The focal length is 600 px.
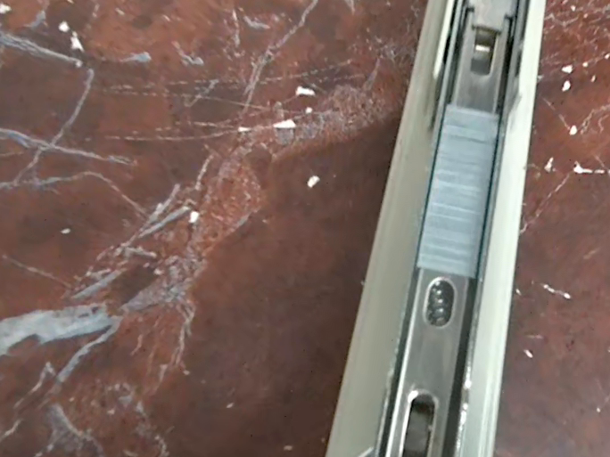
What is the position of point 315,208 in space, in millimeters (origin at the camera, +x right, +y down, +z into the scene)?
(4, -5, 162)

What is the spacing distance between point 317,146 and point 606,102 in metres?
0.092

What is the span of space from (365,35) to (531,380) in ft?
0.342

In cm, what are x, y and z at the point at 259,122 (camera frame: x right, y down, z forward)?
(-1.1, -2.7, 16.9)

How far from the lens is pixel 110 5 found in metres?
0.180

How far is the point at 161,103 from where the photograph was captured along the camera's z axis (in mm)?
170

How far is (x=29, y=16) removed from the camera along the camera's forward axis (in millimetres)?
178

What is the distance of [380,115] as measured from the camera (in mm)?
171

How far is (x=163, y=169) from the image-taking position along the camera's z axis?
16.5cm

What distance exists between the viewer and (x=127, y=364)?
0.150 metres

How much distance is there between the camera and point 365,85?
174 mm

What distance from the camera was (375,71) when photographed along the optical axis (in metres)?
0.175

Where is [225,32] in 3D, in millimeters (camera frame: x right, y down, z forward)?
(-21, -52, 178)

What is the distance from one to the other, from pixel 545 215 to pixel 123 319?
4.38 inches

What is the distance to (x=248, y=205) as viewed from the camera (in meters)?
0.162

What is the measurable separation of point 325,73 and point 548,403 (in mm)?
105
